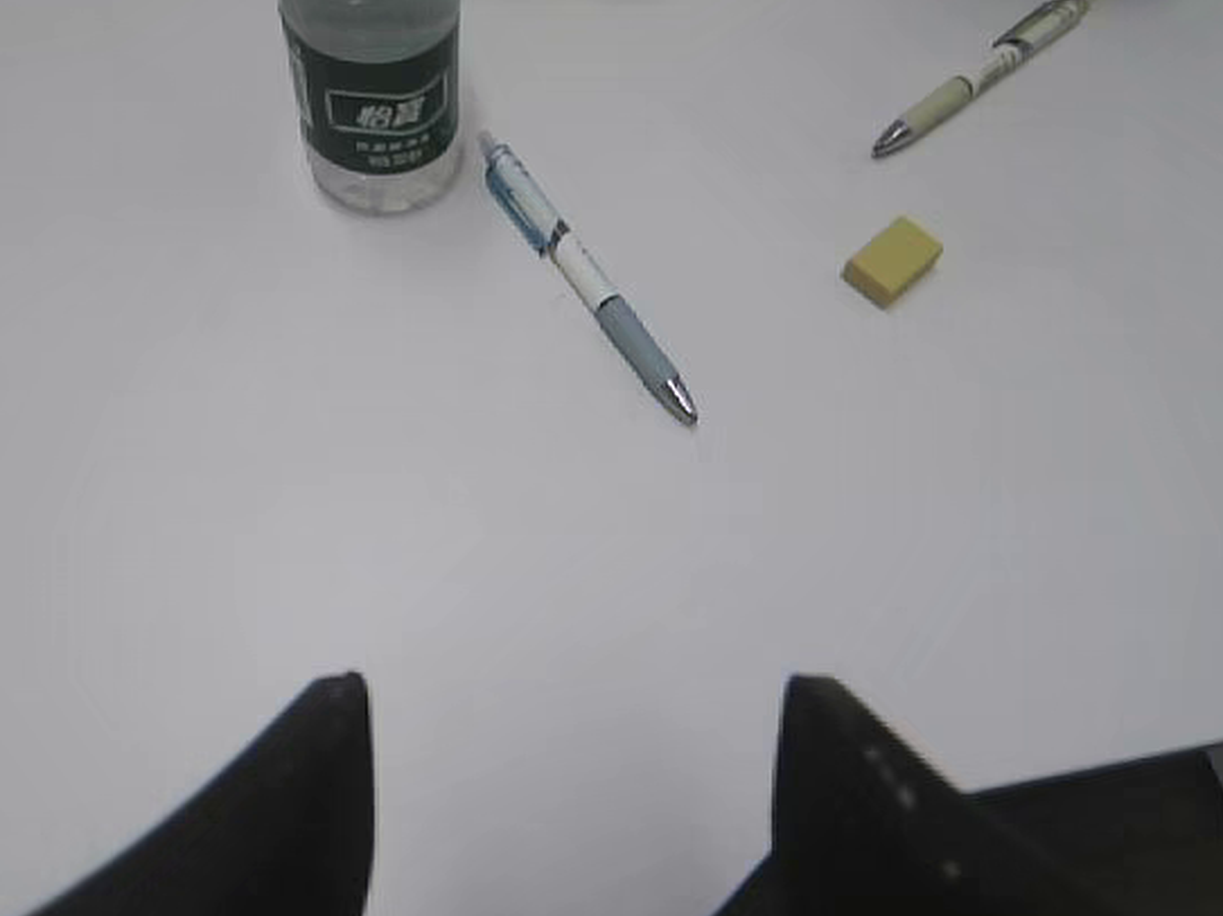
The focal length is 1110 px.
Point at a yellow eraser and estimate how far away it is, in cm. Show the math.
Location: (903, 251)
Edge pixels: (859, 291), (925, 232)
Apparent size = √((925 - 859)² + (291 - 232)²) = 89 px
Actual size ≈ 3.4 cm
Distance from the camera = focal length · actual size / apparent size = 1110 · 3.4 / 89 = 42.4 cm
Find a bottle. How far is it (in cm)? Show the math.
Location: (373, 23)
Edge pixels: (296, 86), (456, 84)
Apparent size = √((456 - 296)² + (86 - 84)²) = 160 px
Actual size ≈ 5.2 cm
Distance from the camera = focal length · actual size / apparent size = 1110 · 5.2 / 160 = 36.1 cm
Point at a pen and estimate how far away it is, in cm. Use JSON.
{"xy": [513, 188], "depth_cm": 42.5}
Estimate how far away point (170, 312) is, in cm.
39.8
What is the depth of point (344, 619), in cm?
34.9
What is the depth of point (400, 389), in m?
0.389
